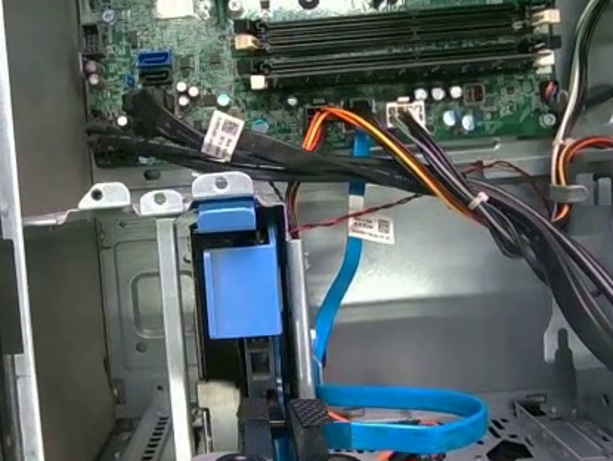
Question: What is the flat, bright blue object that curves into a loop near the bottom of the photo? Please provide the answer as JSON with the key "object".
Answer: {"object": "cable"}

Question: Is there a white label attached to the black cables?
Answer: Yes, a white label is attached to the black cables.

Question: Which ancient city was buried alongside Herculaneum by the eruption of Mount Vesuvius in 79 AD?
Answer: The city of Pompeii was buried alongside Herculaneum by that eruption.

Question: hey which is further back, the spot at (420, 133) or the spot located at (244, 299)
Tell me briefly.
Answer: The spot at (420, 133) sits farther back.

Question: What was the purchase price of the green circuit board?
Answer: The purchase price of the green circuit board cannot be determined from the photo.

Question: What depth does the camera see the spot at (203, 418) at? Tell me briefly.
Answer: The spot at (203, 418) sits about 17.7 centimetres away.

